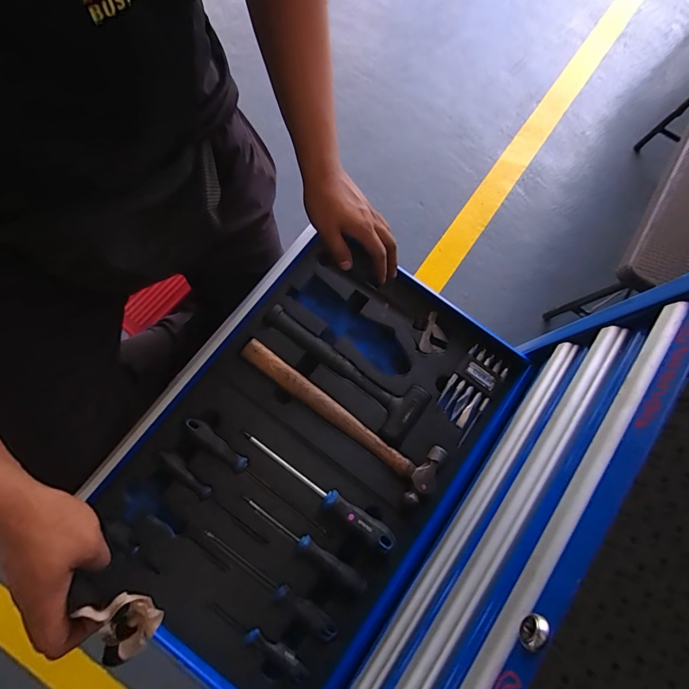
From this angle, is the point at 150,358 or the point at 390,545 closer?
the point at 390,545

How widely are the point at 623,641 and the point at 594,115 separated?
1.896 m

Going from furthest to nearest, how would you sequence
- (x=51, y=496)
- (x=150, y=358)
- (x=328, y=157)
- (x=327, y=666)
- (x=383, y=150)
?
1. (x=383, y=150)
2. (x=150, y=358)
3. (x=327, y=666)
4. (x=328, y=157)
5. (x=51, y=496)

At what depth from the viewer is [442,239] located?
1.363 m

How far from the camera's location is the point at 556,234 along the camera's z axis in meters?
1.387

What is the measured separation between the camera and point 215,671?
46.2 cm

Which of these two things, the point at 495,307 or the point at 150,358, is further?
the point at 495,307

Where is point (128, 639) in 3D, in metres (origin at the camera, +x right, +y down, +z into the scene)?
(-0.206, 0.282, 0.358)

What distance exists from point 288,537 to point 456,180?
1366 millimetres

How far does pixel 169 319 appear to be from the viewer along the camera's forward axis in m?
0.709

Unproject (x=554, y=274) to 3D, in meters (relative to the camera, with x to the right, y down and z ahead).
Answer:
(0.754, -0.251, 1.347)

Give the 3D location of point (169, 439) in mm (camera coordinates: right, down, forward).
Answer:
(-243, 132, 522)

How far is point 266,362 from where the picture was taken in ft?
1.802

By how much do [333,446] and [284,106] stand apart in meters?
0.432

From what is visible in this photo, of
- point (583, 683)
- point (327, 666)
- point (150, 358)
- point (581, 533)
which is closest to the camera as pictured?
point (583, 683)

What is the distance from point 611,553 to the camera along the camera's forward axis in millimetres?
227

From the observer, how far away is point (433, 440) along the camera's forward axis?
21.45 inches

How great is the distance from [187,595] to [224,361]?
304mm

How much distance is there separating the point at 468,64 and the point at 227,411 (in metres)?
1.654

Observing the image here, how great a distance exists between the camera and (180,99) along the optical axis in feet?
1.162

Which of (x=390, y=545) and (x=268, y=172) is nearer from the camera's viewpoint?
(x=390, y=545)

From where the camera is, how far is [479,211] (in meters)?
1.384

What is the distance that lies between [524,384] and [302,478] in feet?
1.120
